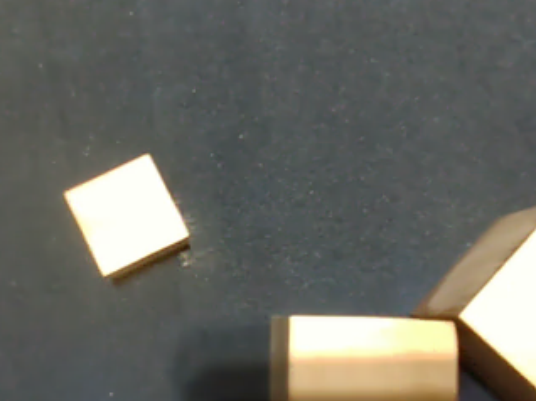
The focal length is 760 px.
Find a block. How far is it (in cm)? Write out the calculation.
Pixel: (125, 209)
Endpoints: (106, 172), (149, 262)
Size in pixels = sqrt((149 - 106)**2 + (262 - 172)**2) = 100 px
Real size ~ 3.2 cm
Distance = focal length * real size / size in pixels = 760 * 3.2 / 100 = 24.3 cm
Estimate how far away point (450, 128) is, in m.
0.276
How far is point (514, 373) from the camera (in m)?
0.225
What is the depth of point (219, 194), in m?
0.271
